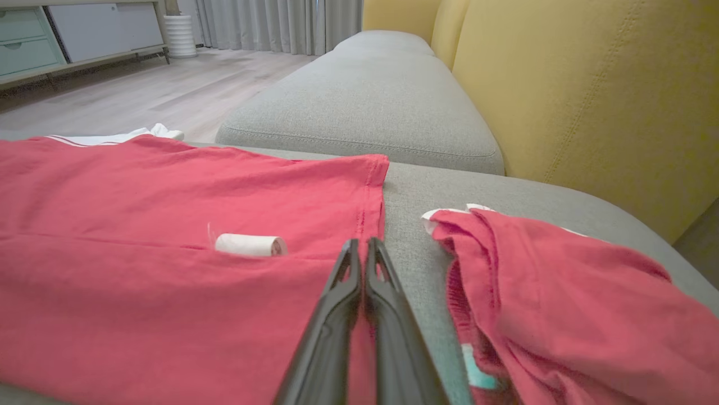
Could you work out the distance between the low cabinet seen at x=68, y=34 and the small white label seen at x=249, y=245? Answer in metres. Answer in a sentence. Answer: The vector from the low cabinet seen at x=68, y=34 to the small white label seen at x=249, y=245 has a length of 2.57 m.
Could you work out the distance between the spot at x=185, y=40 and the spot at x=63, y=170? Answer in metres. Answer in a sentence. Answer: The vector from the spot at x=185, y=40 to the spot at x=63, y=170 has a length of 3.29 m.
Could you work out the distance between the spot at x=289, y=37 and the spot at x=167, y=350? Answer in metres. Answer in a sentence. Answer: The vector from the spot at x=289, y=37 to the spot at x=167, y=350 has a length of 3.83 m.
Could you work out the distance between the spot at x=413, y=40 and the spot at x=337, y=17? Answer in metres. Answer in a sentence. Answer: The vector from the spot at x=413, y=40 to the spot at x=337, y=17 has a length of 1.80 m.
How far from the camera would you say the spot at x=289, y=37 is? Answer in metres. Answer in a sentence. Answer: The spot at x=289, y=37 lies at roughly 3.16 m from the camera.
